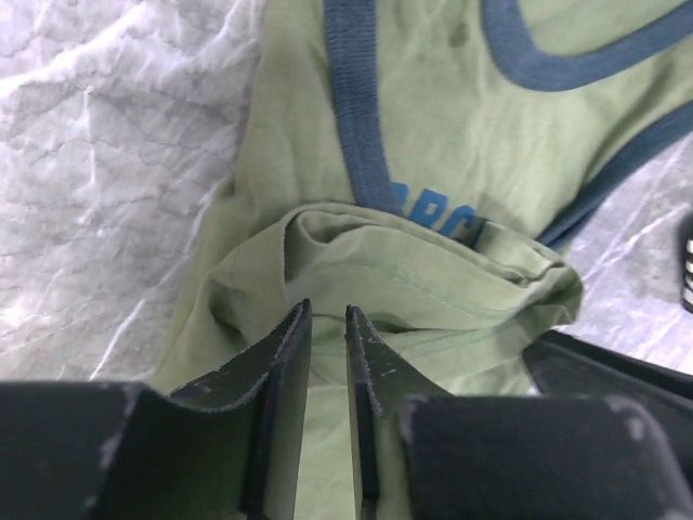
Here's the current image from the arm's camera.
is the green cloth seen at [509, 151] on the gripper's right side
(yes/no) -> yes
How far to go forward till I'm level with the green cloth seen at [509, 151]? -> 10.0 centimeters
